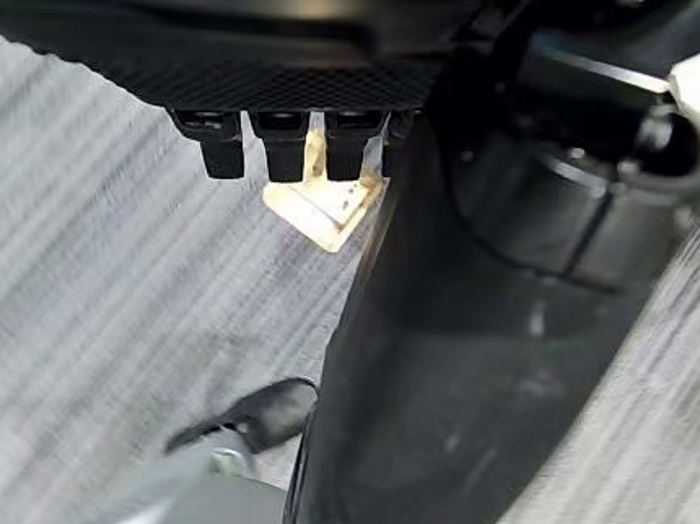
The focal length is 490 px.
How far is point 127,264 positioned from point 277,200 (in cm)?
18.9

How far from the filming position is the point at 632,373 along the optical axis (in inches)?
26.11

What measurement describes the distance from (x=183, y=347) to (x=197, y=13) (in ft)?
1.845

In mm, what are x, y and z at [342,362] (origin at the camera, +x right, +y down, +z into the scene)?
(-1, 14, 68)

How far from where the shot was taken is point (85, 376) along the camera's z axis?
547 mm

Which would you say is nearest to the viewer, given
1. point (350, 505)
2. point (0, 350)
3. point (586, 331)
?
point (586, 331)

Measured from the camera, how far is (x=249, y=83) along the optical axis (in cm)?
6.7

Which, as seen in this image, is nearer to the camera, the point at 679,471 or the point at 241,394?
the point at 241,394

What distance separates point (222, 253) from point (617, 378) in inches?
20.70

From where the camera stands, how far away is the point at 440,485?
0.064 meters

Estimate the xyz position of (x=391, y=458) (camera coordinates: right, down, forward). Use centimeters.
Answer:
(0.5, 2.5, 6.5)

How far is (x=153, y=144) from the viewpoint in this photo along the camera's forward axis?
57.5cm

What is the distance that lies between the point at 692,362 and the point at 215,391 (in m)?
0.616

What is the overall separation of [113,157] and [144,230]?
94 millimetres

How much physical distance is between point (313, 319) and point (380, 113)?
49.1 cm

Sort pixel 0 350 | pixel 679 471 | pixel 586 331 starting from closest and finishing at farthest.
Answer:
pixel 586 331 < pixel 0 350 < pixel 679 471

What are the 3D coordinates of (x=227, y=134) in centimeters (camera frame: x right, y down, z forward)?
(-3.3, -3.4, 12.9)

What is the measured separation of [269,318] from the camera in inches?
22.96

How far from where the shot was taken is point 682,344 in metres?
0.679

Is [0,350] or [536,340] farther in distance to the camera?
[0,350]

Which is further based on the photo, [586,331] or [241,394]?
[241,394]

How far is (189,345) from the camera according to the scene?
56.7cm

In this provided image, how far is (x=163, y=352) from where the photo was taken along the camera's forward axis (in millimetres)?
562
